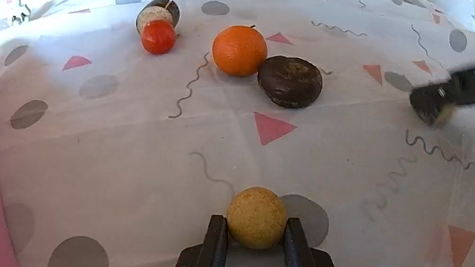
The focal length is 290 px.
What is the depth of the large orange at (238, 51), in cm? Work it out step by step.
Actual span ~ 3.9 cm
Edges: (211, 51), (267, 51)
Span in the image = 267 - 211 = 56 px
Depth = focal length * actual span / span in the image = 290 * 3.9 / 56 = 20.2 cm
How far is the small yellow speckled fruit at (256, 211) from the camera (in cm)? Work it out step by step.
Actual span ~ 2.5 cm
Edges: (256, 187), (256, 248)
Span in the image = 248 - 187 = 61 px
Depth = focal length * actual span / span in the image = 290 * 2.5 / 61 = 11.9 cm
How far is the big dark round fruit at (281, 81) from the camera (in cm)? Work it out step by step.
Actual span ~ 4.3 cm
Edges: (257, 79), (322, 86)
Span in the image = sqrt((322 - 257)**2 + (86 - 79)**2) = 65 px
Depth = focal length * actual span / span in the image = 290 * 4.3 / 65 = 19.2 cm
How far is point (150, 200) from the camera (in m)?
0.128
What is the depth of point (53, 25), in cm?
22.1
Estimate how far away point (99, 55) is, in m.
0.206
